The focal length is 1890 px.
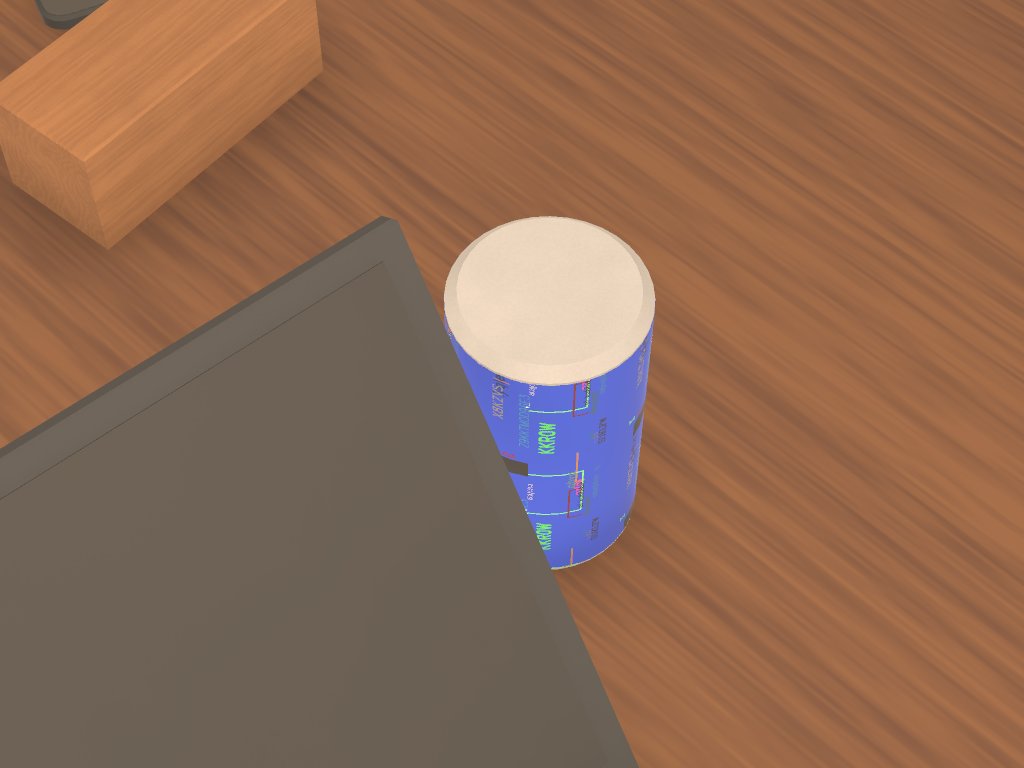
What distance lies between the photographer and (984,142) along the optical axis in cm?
78.7

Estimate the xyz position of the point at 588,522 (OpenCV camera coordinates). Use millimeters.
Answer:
(26, 47, 645)

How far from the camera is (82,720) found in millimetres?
506

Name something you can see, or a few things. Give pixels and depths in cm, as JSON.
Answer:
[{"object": "can", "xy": [558, 370], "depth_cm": 57.1}]

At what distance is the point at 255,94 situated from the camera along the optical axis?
0.776 m

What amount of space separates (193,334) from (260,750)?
0.122 m

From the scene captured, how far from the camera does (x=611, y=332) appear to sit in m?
0.578

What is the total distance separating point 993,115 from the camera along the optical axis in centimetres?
79.5

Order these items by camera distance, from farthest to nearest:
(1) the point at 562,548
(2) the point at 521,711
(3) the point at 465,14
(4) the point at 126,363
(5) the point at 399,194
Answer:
(3) the point at 465,14 > (5) the point at 399,194 > (4) the point at 126,363 > (1) the point at 562,548 > (2) the point at 521,711

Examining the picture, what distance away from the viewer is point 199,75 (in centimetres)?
73.8

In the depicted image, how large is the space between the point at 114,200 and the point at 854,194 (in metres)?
0.296

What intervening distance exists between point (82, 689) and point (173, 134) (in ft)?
0.987

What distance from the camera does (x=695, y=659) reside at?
650mm

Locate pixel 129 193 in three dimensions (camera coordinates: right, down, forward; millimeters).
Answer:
(-150, -75, 742)

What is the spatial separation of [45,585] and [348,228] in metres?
0.295

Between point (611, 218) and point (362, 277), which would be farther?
point (611, 218)

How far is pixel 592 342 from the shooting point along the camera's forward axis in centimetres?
57.6

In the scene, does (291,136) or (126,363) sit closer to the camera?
(126,363)
